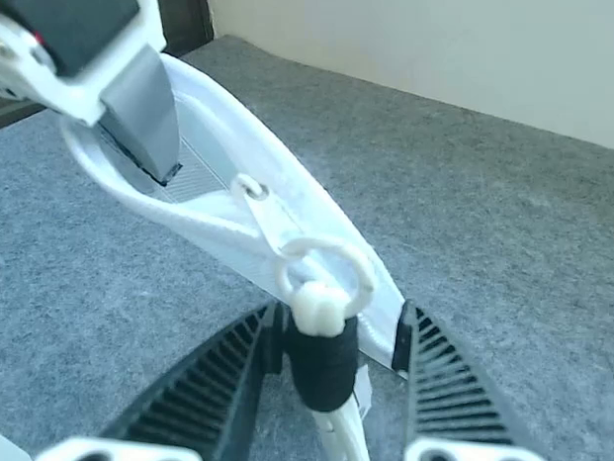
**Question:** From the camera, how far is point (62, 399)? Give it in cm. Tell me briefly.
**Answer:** The camera is separated from point (62, 399) by 27.5 centimeters.

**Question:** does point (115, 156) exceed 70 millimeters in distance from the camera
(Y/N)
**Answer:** Y

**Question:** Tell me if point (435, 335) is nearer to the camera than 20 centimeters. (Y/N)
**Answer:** Y

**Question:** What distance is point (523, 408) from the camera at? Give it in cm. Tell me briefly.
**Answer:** The range from the camera to point (523, 408) is 25.0 centimeters.

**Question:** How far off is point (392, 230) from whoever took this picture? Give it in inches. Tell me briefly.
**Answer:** Relative to the camera, point (392, 230) sits at a depth of 14.4 inches.

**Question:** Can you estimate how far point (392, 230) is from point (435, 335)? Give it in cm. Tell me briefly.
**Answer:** A string stretched from point (435, 335) to point (392, 230) would measure 26.1 centimeters.

